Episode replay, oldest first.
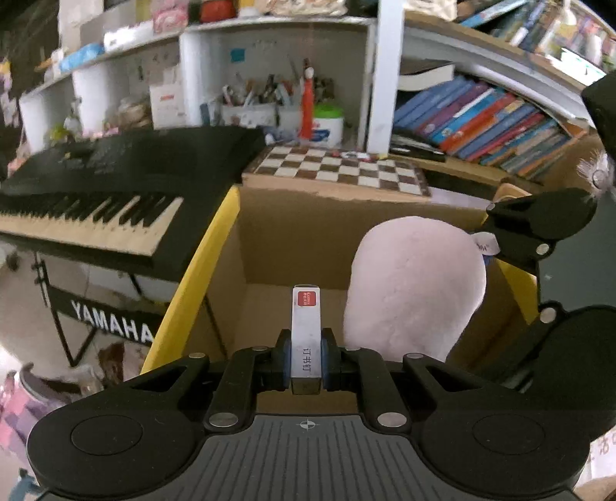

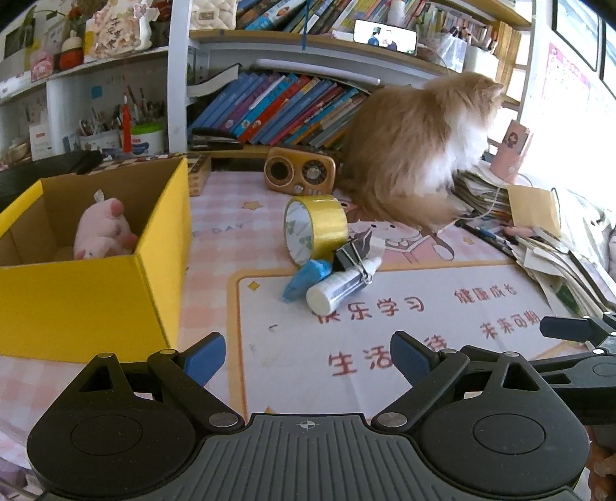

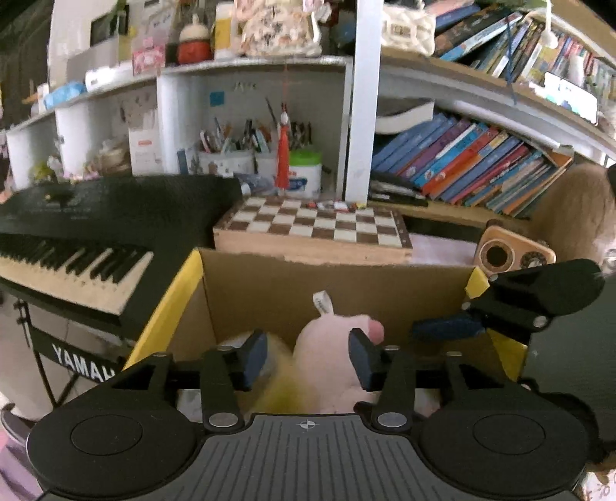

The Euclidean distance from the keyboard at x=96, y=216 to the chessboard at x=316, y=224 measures 41.5 centimetres.
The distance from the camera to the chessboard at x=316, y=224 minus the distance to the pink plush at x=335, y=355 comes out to 22.2 centimetres.
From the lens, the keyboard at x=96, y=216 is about 43.1 centimetres away.
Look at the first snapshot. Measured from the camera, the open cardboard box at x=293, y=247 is 27.2 centimetres away.
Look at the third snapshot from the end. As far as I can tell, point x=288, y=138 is 58.7 centimetres from the camera.
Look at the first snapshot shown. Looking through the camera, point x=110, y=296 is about 102.5 centimetres away.
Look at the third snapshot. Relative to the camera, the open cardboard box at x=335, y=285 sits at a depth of 22.6 centimetres.
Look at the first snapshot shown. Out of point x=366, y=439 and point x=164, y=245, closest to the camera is point x=366, y=439.
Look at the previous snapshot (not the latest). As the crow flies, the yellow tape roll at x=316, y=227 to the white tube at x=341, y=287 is 6.6 centimetres.
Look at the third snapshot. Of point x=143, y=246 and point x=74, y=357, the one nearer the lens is point x=143, y=246.
